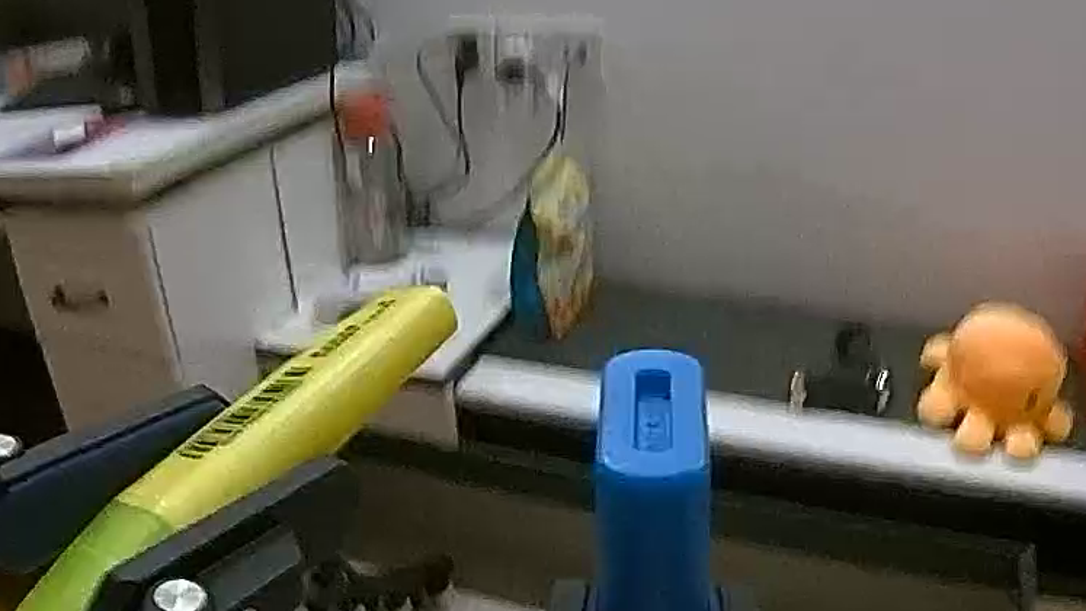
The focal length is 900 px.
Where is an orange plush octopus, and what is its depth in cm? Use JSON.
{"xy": [999, 373], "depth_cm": 94.0}
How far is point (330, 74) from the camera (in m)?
1.198
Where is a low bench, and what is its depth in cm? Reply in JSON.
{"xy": [897, 467], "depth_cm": 94.3}
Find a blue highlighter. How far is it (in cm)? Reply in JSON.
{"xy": [650, 525], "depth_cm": 8.7}
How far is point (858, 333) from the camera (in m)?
1.161
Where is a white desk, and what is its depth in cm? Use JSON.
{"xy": [83, 176], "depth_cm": 86.0}
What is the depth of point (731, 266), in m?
1.283
